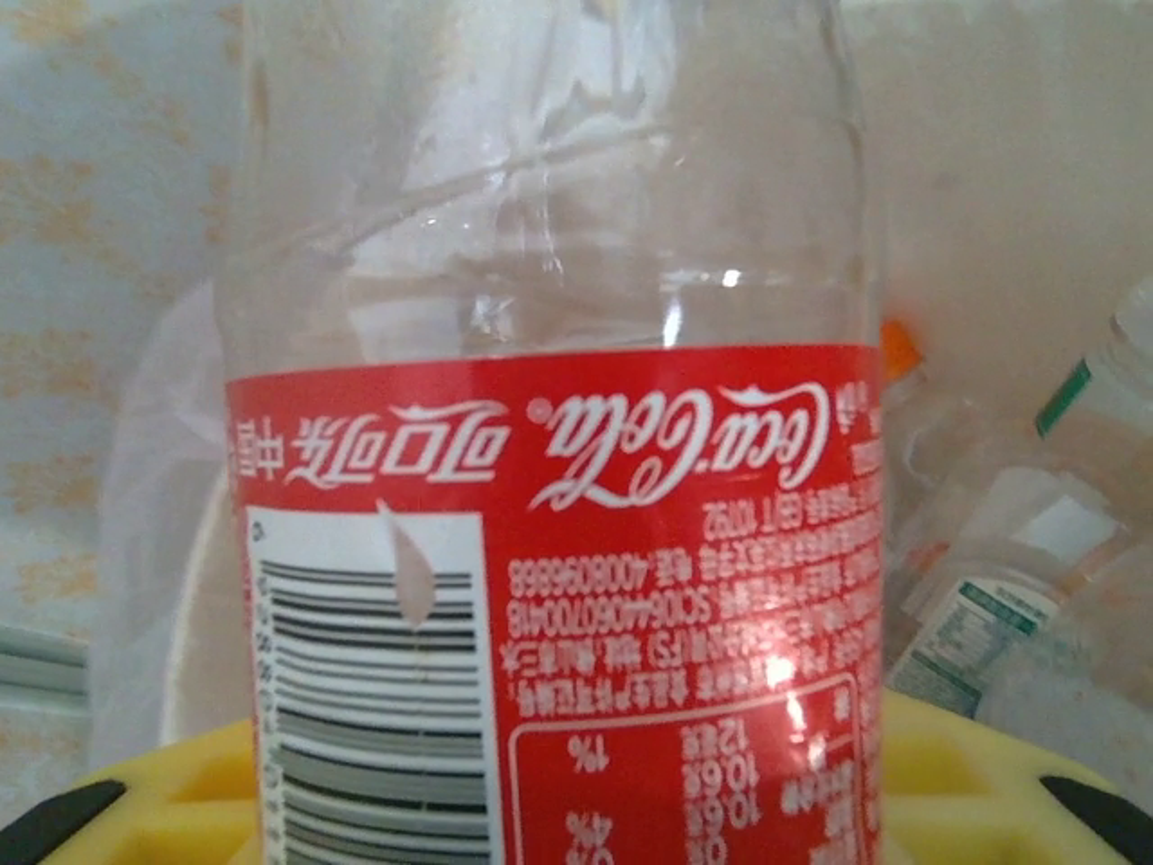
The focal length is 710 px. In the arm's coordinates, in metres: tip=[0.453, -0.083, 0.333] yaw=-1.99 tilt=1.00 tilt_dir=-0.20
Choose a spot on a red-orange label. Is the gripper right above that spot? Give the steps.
Red-orange label: at (566, 590)
Where the gripper would land: (576, 696)
Offset right in the image ~ 0.017 m
Offset up in the image ~ -0.001 m
Image right, in the arm's axes = (cos(yaw), sin(yaw)) = (cos(-1.99), sin(-1.99)) = (-0.407, -0.913)
Image up, in the arm's axes = (-sin(yaw), cos(yaw)) = (0.913, -0.407)
Move = offset right * image right + offset up * image up = 0.017 * (-0.407, -0.913) + (-0.001) * (0.913, -0.407) = (-0.008, -0.015) m
Target = tip + move = (0.453, -0.083) + (-0.008, -0.015) = (0.445, -0.098) m
Length of the move = sqrt((-0.008)**2 + (-0.015)**2) = 0.017 m
Lined up (within 0.02 m)? 0.017 < 0.02, so yes
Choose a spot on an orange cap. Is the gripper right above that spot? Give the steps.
Orange cap: at (898, 346)
Where the gripper would land: (576, 696)
Offset right in the image ~ 0.071 m
Offset up in the image ~ 0.130 m
Image right, in the arm's axes = (cos(yaw), sin(yaw)) = (cos(-1.99), sin(-1.99)) = (-0.407, -0.913)
Image up, in the arm's axes = (-sin(yaw), cos(yaw)) = (0.913, -0.407)
Move = offset right * image right + offset up * image up = 0.071 * (-0.407, -0.913) + 0.130 * (0.913, -0.407) = (0.090, -0.118) m
Target = tip + move = (0.453, -0.083) + (0.090, -0.118) = (0.543, -0.201) m
Length of the move = sqrt(0.090**2 + (-0.118)**2) = 0.148 m
Lined up (within 0.02 m)? 0.148 >= 0.02, so no
